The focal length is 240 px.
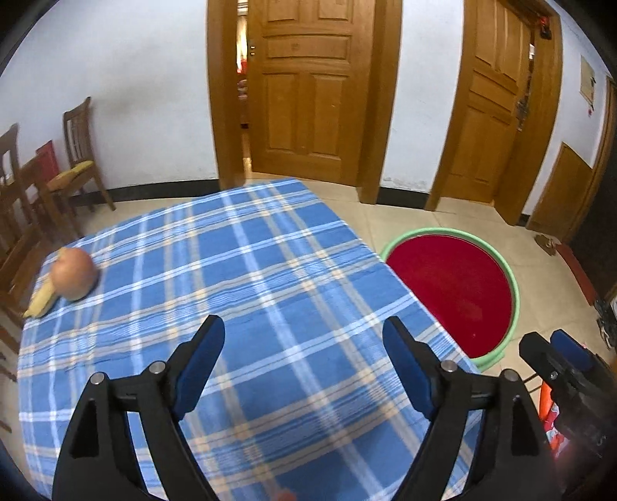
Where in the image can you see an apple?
[73, 273]

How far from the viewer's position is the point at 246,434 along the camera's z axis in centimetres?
14.2

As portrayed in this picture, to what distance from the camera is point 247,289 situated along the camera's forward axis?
0.249 meters

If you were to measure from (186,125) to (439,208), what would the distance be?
173.2cm

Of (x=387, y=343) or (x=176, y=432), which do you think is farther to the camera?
(x=387, y=343)

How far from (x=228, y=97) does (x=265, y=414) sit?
55.27 inches

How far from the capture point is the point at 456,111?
95.1cm

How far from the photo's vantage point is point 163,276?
0.833 ft

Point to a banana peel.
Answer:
[40, 303]

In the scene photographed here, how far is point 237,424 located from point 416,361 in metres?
0.152

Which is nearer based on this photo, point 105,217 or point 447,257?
point 447,257

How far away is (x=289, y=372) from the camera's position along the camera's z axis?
18.5cm

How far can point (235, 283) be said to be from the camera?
0.831 feet

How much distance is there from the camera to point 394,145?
1.161 metres

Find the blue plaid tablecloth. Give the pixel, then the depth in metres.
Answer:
(239, 269), 0.268 metres

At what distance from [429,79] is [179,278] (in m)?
1.380

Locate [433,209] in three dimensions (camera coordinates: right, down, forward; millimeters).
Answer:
(865, -309, 1421)

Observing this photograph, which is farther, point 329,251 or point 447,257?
point 447,257

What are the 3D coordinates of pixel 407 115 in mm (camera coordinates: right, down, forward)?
(547, -750, 1029)

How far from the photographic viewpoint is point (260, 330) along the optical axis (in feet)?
0.700
